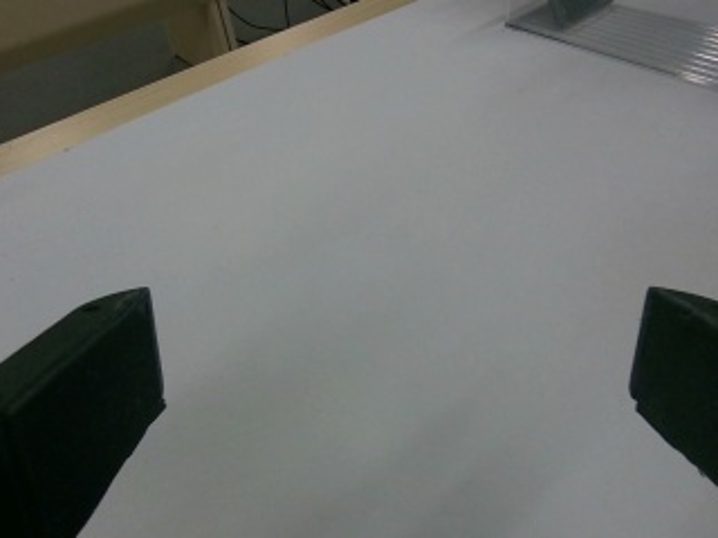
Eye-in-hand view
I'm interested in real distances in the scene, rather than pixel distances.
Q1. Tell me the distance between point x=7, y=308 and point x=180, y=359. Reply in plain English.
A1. I'd say 108 mm.

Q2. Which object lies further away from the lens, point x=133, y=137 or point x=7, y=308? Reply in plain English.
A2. The farther one is point x=133, y=137.

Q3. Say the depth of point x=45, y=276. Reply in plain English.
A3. Roughly 266 mm from the viewpoint.

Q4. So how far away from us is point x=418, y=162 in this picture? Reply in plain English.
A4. Close to 315 mm.

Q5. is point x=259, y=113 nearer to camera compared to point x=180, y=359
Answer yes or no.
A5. no

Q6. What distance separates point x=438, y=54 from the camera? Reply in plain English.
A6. I'd say 418 mm.

